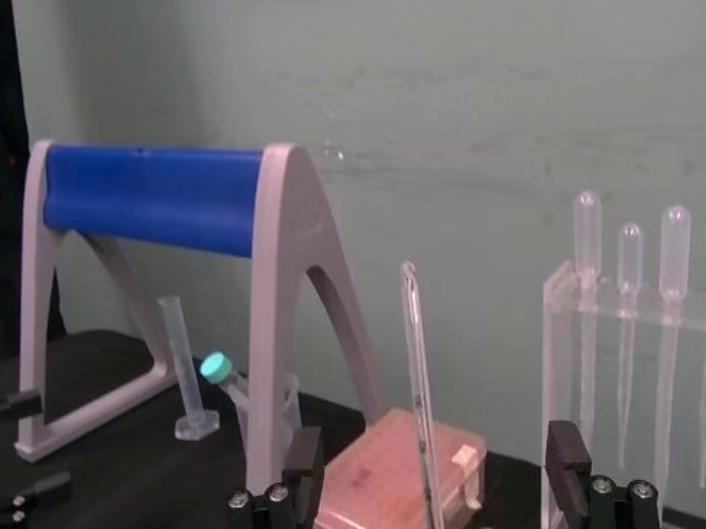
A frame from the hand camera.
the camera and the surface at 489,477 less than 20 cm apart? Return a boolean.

false

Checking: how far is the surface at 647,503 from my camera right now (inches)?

5.6 in

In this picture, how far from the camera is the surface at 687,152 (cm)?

53.6 cm

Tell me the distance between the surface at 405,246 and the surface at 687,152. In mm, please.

373 mm

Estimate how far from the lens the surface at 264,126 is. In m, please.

0.883 m

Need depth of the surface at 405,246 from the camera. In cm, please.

78.9 cm

